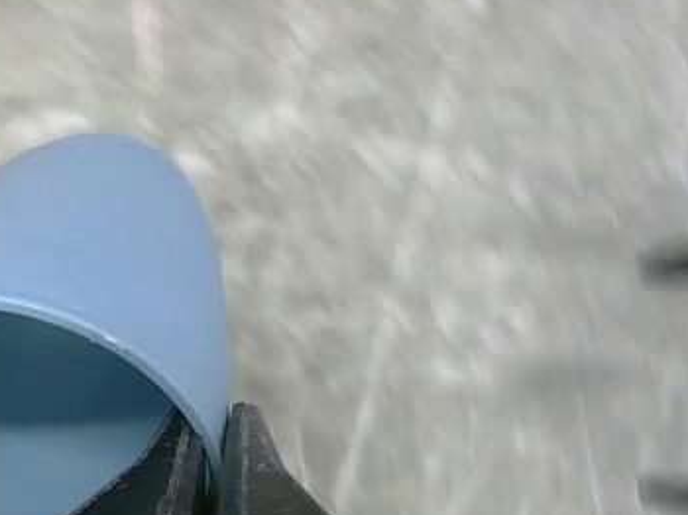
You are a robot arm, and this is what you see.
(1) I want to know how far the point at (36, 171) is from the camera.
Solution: Along the camera's viewing axis, the point at (36, 171) is 15.6 centimeters out.
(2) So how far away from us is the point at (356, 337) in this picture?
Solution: The point at (356, 337) has a depth from the camera of 44.4 centimeters.
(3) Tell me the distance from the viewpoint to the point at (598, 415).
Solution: From the viewpoint of this photo, the point at (598, 415) is 52.3 centimeters away.
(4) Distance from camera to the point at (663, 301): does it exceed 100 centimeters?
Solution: no
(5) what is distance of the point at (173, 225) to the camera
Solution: The estimated depth of the point at (173, 225) from the camera is 16.3 centimeters.
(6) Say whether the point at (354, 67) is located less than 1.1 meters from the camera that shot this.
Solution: yes
